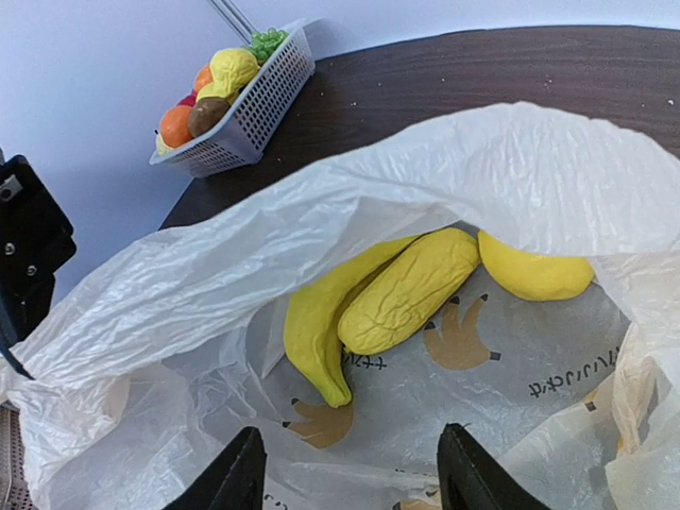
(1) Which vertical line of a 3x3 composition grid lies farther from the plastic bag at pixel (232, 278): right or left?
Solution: right
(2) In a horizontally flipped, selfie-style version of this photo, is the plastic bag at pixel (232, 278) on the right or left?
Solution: right
